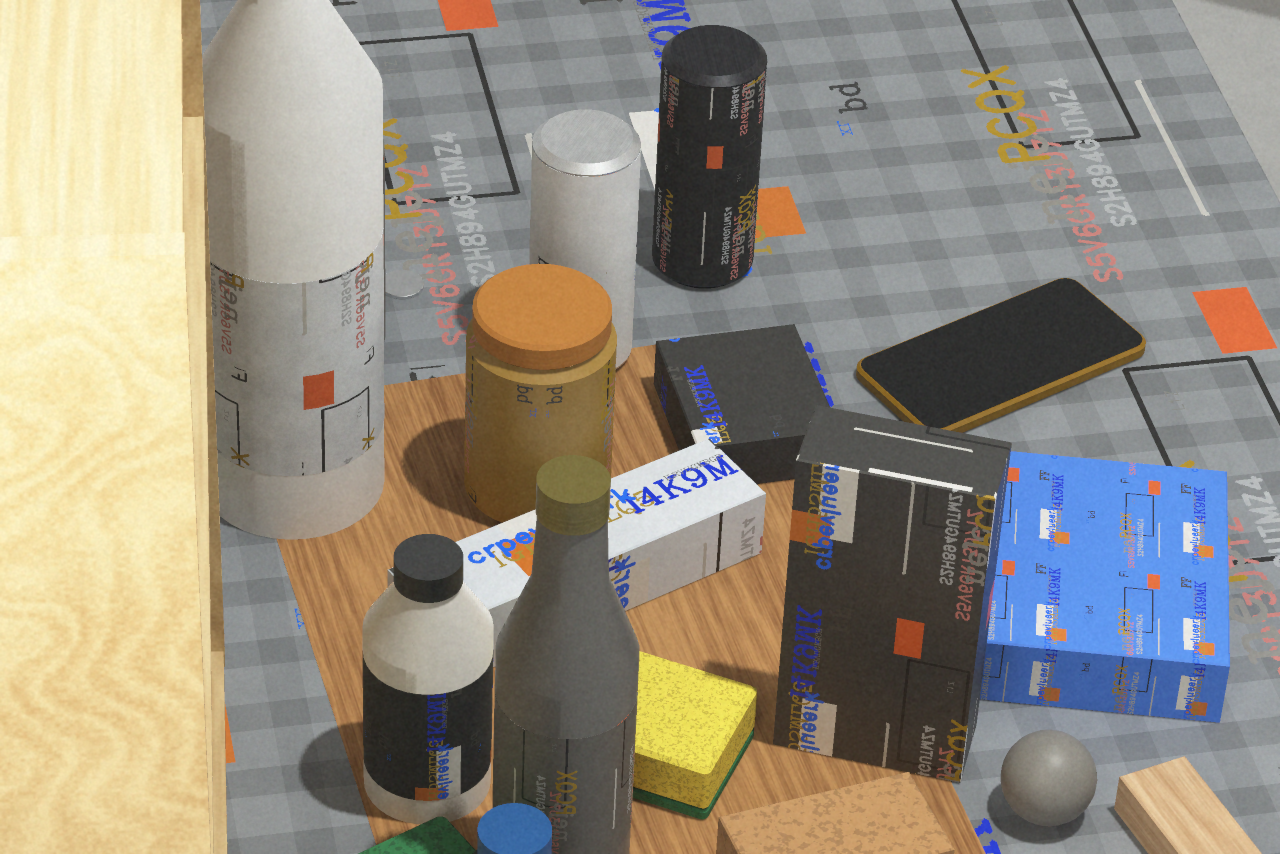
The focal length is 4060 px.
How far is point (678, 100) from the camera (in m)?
2.033
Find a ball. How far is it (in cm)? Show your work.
Location: (1048, 777)
Edge pixels: (1001, 777), (1096, 777)
Apparent size = 1096 - 1001 = 95 px
Real size ≈ 4.2 cm
Distance = focal length * real size / apparent size = 4060 * 4.2 / 95 = 179.5 cm
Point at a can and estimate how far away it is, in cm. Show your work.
Location: (589, 205)
Edge pixels: (530, 236), (636, 240)
Apparent size = sqrt((636 - 530)^2 + (240 - 236)^2) = 106 px
Real size ≈ 5.2 cm
Distance = focal length * real size / apparent size = 4060 * 5.2 / 106 = 199.2 cm
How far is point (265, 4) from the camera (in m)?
1.783
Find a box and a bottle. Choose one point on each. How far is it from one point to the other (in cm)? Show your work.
Box: at (741, 396), depth ≈ 199.3 cm
Bottle: at (569, 673), depth ≈ 166.3 cm
Offset in the image plane ≈ 14.0 cm
Depth offset = 199.3 - 166.3 = 33.0 cm
Straight-line distance = sqrt(offset in the image plane^2 + depth offset^2) = sqrt(14.0^2 + 33.0^2) = 35.8 cm
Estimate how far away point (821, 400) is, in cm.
199.3
